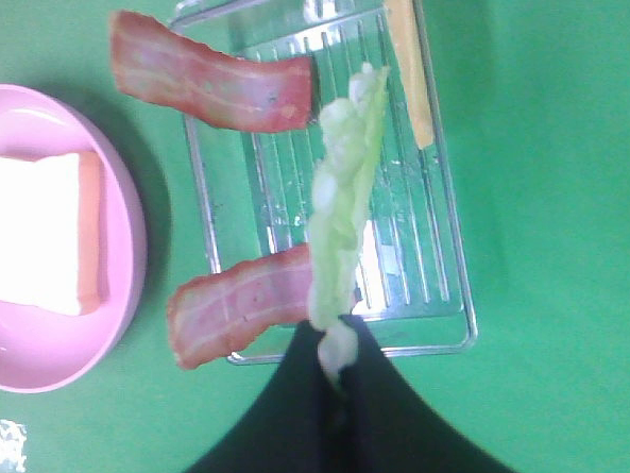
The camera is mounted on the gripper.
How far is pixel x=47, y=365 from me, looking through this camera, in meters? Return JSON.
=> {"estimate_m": 0.383}
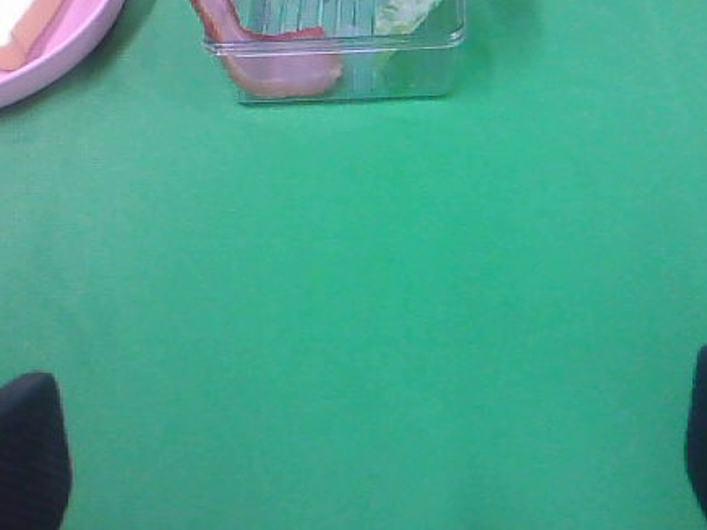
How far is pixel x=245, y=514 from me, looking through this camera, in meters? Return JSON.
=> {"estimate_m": 0.329}
